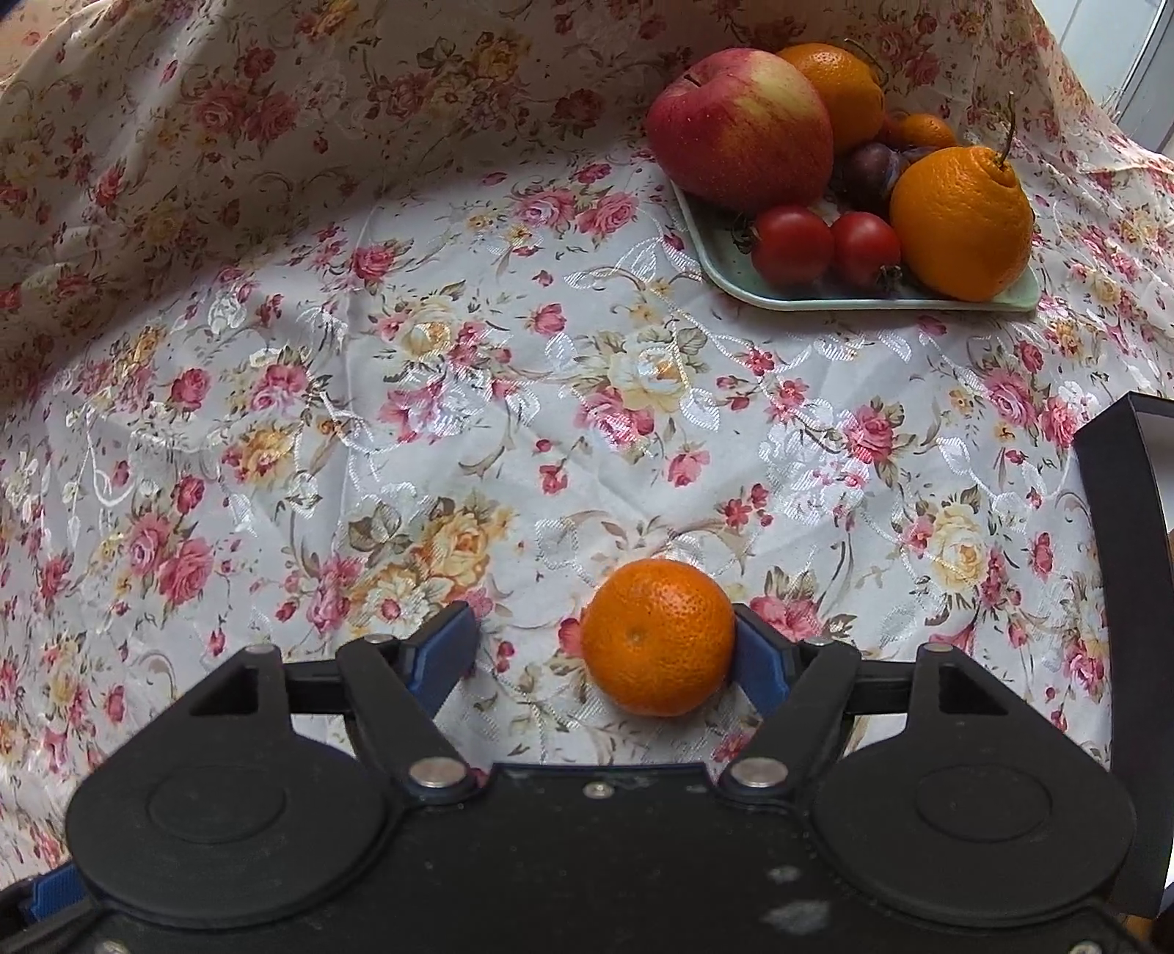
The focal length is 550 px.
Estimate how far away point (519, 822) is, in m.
0.049
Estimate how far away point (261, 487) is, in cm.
16.7
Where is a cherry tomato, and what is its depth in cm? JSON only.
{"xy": [792, 249], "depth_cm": 17.6}
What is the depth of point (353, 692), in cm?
7.1
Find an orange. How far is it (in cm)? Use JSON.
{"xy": [658, 627], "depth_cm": 12.0}
